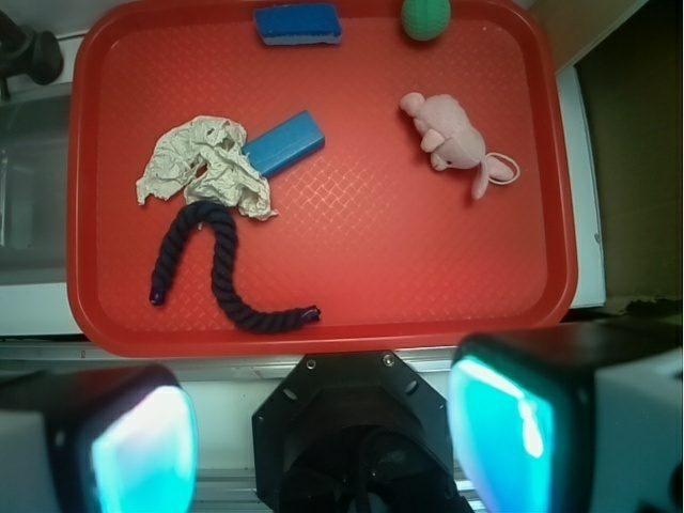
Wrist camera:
depth from camera for pixel [457, 128]
I need it in centimetres. Tell me briefly.
The z-distance from the camera to pixel [457, 128] is 25 centimetres.
How far away from the viewer does pixel [223, 16] sit? I need it in centimetres. Tell me briefly.
Pixel [223, 16] has a depth from the camera of 28 centimetres.
Let me know the depth of pixel [420, 79]. I need it in centimetres. Tell me briefly.
Pixel [420, 79] sits 29 centimetres from the camera.
What's the z-distance of pixel [381, 186] from the camera? I need it in centimetres. Tell me briefly.
The camera is separated from pixel [381, 186] by 29 centimetres.
Straight-line distance, pixel [207, 366] to pixel [223, 16]? I need it in centimetres. Tell me briefly.
From pixel [207, 366] to pixel [223, 16] it is 29 centimetres.
How far is pixel [95, 24] from me, looking through this camera? I need it in centimetres. Tell me briefly.
Pixel [95, 24] is at a depth of 28 centimetres.
